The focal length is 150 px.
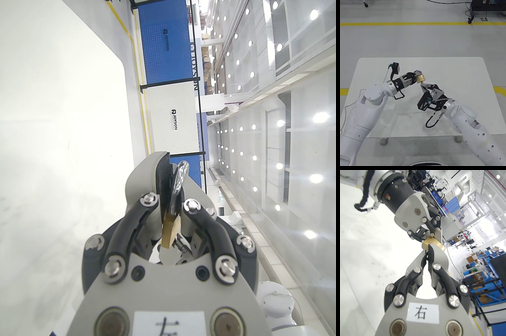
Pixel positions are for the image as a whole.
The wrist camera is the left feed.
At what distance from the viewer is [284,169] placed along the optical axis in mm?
4566

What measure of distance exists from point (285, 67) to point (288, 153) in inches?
96.13

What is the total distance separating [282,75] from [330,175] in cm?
297.1

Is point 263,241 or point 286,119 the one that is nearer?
point 286,119

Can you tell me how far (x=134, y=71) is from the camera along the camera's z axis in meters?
2.541

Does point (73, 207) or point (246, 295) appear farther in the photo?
point (73, 207)

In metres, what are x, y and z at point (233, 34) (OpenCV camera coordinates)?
(2.556, -5.184, 5.534)

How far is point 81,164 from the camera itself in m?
0.340

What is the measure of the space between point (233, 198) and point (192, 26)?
6.632 meters

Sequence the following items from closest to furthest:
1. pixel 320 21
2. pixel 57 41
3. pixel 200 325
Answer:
1. pixel 200 325
2. pixel 57 41
3. pixel 320 21

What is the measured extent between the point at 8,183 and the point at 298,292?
6.134m

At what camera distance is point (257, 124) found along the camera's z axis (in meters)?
5.581

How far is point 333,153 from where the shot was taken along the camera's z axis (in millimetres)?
3129

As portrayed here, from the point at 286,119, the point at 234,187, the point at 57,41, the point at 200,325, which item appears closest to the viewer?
the point at 200,325

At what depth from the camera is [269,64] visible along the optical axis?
427.8cm

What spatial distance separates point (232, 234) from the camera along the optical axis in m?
0.080

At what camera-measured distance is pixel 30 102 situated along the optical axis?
0.226 meters

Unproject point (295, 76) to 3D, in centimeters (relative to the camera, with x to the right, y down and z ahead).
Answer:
(328.7, -236.1, 357.8)

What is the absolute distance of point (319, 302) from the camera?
325.1 cm

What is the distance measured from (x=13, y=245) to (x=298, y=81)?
5.855 m

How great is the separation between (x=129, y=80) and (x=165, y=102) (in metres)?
0.738

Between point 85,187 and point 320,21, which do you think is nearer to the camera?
point 85,187

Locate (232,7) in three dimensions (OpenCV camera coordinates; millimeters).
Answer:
(2311, -5783, 4975)
